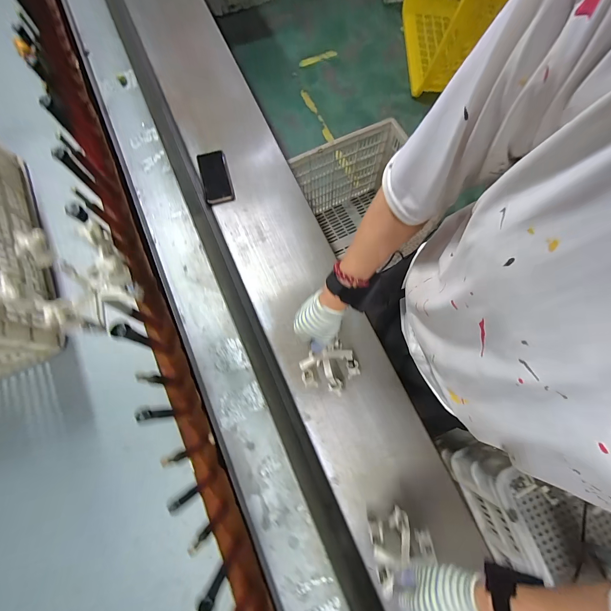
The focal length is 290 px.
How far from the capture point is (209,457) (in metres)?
0.466

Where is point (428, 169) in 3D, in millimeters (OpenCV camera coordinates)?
(120, -133, 290)

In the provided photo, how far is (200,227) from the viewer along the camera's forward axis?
0.783 metres

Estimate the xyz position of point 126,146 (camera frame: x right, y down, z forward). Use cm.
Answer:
(-38.1, -33.7, 66.7)

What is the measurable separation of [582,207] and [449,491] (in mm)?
643

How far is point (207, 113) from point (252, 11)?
1439mm

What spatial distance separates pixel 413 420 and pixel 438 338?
0.402 metres

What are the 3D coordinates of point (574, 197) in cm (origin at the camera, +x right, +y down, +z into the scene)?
(14.2, -5.7, 15.2)

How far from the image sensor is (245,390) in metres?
0.515

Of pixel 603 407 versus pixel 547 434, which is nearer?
pixel 603 407

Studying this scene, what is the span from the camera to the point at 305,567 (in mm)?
431

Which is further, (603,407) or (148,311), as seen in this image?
(148,311)

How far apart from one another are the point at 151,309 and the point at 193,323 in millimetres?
72

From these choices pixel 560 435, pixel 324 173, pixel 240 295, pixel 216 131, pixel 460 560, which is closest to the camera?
pixel 560 435

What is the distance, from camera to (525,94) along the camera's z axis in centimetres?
17.3

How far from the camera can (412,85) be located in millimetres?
1669

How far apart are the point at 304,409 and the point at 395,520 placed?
0.282m

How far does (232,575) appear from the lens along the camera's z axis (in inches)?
15.66

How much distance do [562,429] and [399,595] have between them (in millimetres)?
411

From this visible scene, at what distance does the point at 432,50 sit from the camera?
1659 millimetres

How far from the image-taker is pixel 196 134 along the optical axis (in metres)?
0.871

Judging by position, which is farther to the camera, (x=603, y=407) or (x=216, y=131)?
(x=216, y=131)

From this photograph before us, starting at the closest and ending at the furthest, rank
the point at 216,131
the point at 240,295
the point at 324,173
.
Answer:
the point at 240,295, the point at 216,131, the point at 324,173
